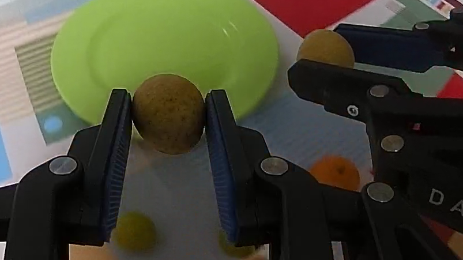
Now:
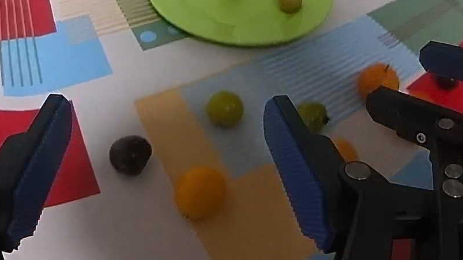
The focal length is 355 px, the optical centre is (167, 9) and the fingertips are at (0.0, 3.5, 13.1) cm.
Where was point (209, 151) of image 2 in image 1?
out of view
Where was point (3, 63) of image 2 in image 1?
out of view
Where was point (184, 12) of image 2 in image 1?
[94, 89]
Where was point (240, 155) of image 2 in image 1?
out of view
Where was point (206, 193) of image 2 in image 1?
out of view
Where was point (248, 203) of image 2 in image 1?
out of view
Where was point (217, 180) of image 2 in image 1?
out of view
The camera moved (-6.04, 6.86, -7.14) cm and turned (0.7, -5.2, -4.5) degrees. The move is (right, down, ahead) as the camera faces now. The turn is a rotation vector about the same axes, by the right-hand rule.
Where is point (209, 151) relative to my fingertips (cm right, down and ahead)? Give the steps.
In image 1: out of view, so can't triangulate
Depth ≈ 25.2 cm
Right of the camera ≈ 3.2 cm
Down from the camera ≈ 10.8 cm
From the fingertips = (right, down, depth) - fingertips = (3.2, 10.8, 25.2) - (0.0, 3.5, 13.1) = (3.2, 7.3, 12.1) cm
Would closing now pinch that exact spot? no
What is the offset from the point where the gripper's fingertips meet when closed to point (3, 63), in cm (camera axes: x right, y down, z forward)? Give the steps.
In image 1: out of view, so can't triangulate
Depth ≈ 32.2 cm
Right of the camera ≈ -16.3 cm
Down from the camera ≈ 5.3 cm
From the fingertips = (right, down, depth) - fingertips = (-16.3, 5.3, 32.2) - (0.0, 3.5, 13.1) = (-16.3, 1.8, 19.1) cm
Would closing now pinch that exact spot? no
